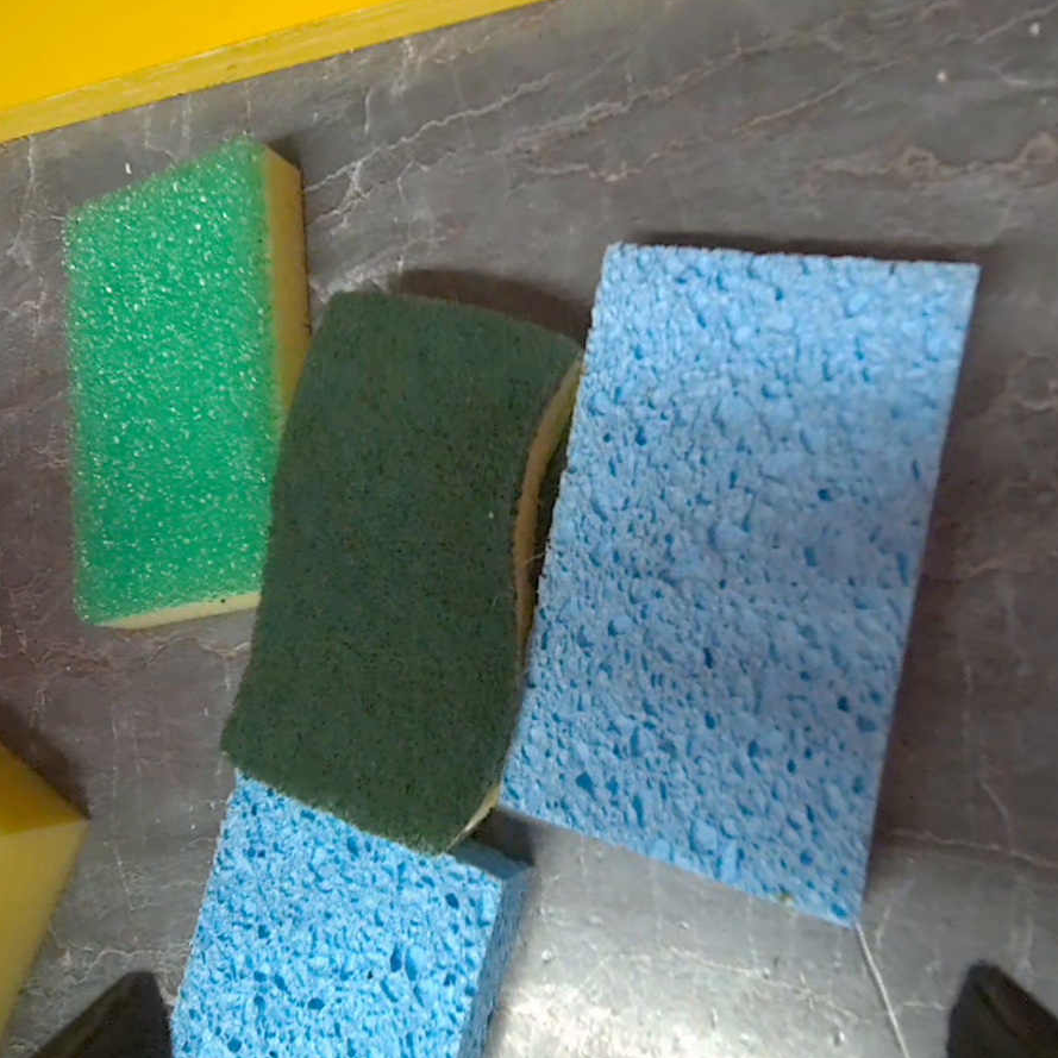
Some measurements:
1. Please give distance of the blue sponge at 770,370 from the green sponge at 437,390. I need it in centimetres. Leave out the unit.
7.2
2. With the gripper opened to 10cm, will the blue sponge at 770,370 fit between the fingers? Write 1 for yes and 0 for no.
1
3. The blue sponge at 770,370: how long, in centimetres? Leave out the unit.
11.7
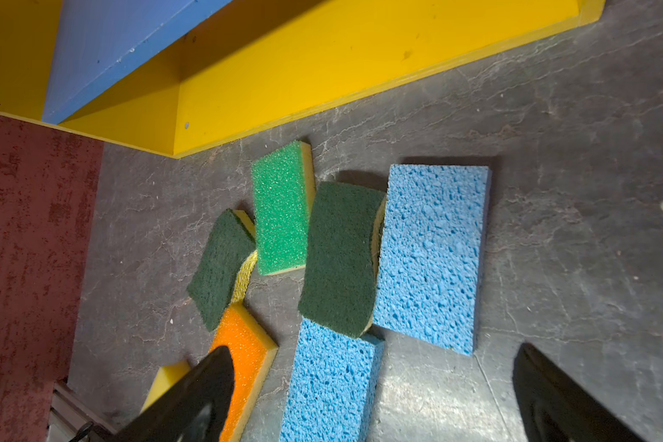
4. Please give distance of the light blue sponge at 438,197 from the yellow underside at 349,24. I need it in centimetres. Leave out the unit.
18.5
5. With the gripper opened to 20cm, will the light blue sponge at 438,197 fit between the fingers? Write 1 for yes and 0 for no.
1
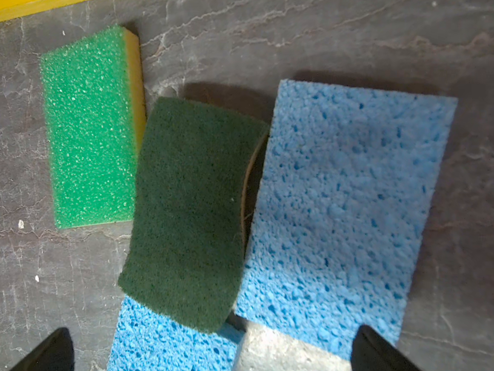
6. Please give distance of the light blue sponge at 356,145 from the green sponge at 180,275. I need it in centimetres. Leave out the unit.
10.7
